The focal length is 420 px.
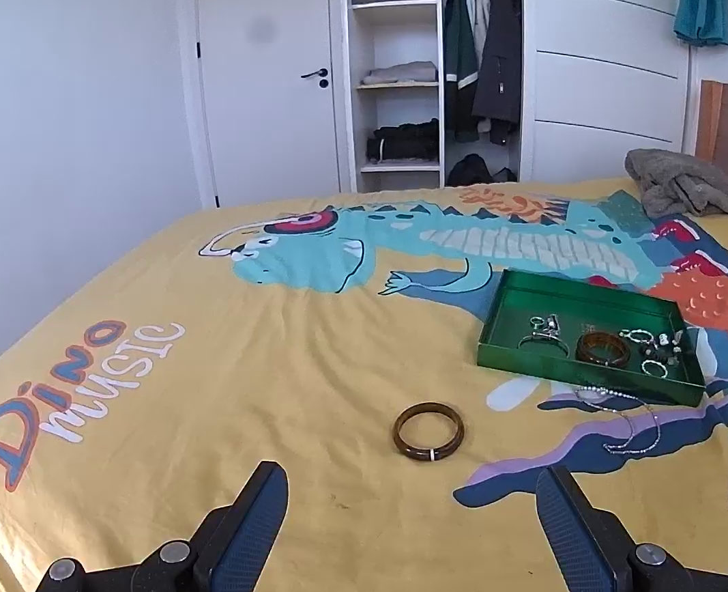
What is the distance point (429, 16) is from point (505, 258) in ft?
5.103

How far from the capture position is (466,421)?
0.427m

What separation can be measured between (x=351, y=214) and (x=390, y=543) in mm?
891

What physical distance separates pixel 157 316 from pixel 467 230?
66.9 centimetres

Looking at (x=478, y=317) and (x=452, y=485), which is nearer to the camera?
(x=452, y=485)

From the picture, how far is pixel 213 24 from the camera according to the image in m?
2.046

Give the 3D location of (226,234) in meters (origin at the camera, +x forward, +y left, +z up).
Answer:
(1.087, 0.372, 0.171)

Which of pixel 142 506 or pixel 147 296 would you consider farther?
pixel 147 296

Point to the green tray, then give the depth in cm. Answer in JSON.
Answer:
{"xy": [546, 298], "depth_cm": 63.0}

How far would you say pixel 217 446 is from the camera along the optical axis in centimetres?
41.7

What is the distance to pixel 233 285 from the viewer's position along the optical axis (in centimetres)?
76.8

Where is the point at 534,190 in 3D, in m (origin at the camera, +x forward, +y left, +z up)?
(1.268, -0.544, 0.358)

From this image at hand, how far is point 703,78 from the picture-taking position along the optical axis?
1.119 meters

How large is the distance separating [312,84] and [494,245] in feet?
5.910

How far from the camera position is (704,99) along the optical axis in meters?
1.057

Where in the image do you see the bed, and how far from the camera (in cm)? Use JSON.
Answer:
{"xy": [267, 382], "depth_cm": 51.5}

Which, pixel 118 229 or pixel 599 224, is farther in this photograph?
pixel 118 229

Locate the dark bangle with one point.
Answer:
(428,431)

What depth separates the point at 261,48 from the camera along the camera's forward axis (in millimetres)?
2088

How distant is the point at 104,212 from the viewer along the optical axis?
1.781 meters
